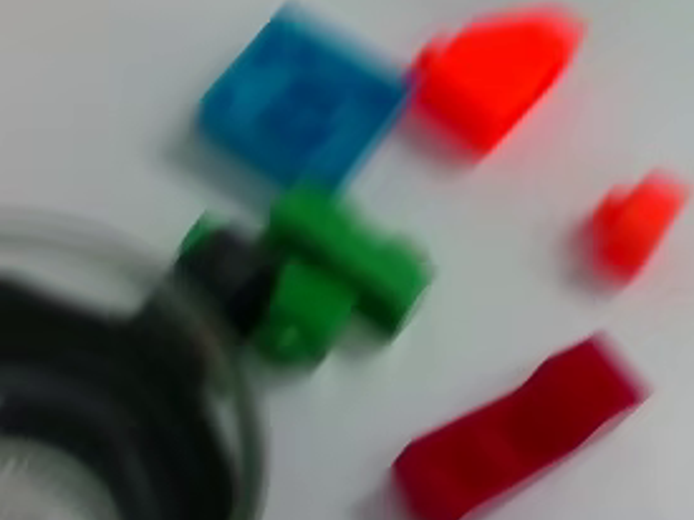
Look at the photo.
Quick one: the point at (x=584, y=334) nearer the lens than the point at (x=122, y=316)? No.
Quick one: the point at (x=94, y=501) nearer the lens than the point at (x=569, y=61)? Yes.
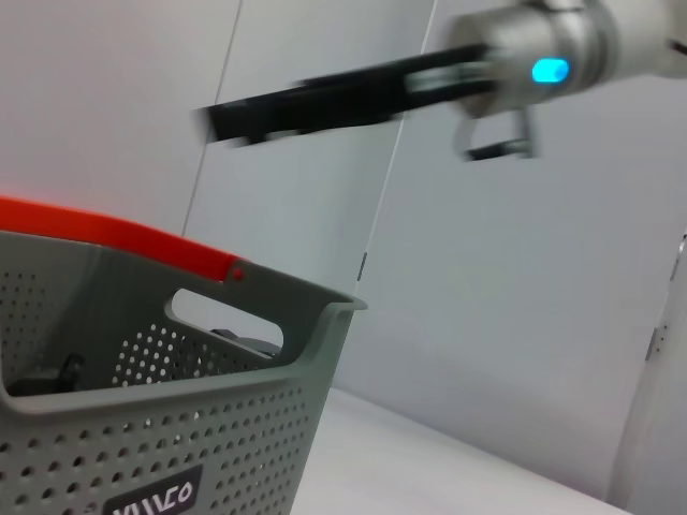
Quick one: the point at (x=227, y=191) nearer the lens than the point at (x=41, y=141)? No.
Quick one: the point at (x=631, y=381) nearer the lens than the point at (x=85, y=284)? No.
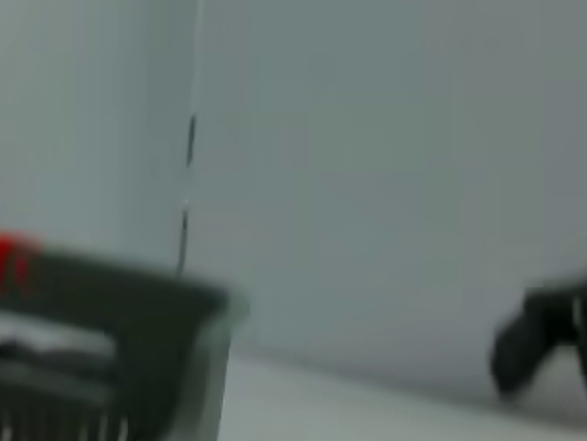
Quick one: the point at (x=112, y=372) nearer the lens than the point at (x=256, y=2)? Yes.
